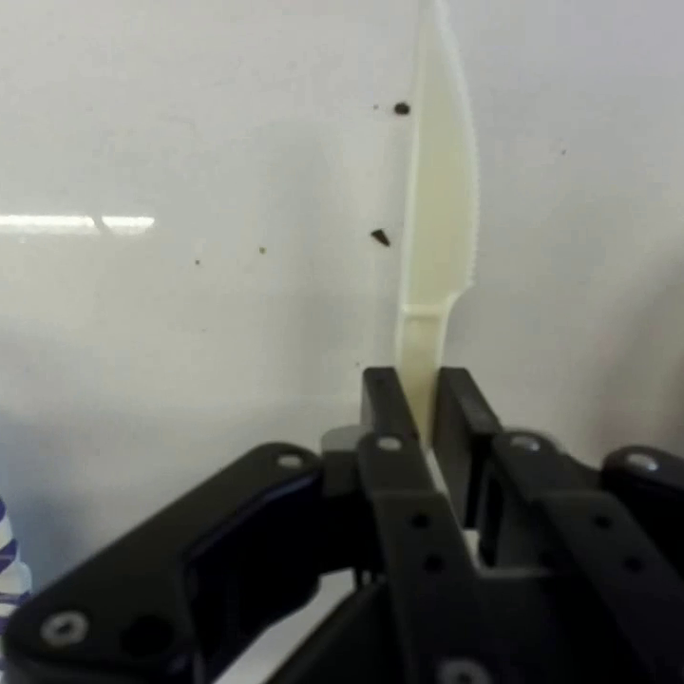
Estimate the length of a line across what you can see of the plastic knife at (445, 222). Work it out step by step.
Physical size ≈ 1.7 cm
Edge pixels: (404, 219), (478, 225)
Size in pixels = sqrt((478 - 404)^2 + (225 - 219)^2) = 74 px
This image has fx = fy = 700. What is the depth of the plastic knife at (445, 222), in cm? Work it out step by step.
Distance = focal length * physical size / size in pixels = 700 * 1.7 / 74 = 16.1 cm
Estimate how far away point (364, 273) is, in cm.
19.7
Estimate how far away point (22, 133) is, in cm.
17.9
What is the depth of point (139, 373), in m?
0.20
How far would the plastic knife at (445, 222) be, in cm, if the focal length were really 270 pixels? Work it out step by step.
Distance = focal length * physical size / size in pixels = 270 * 1.7 / 74 = 6.2 cm
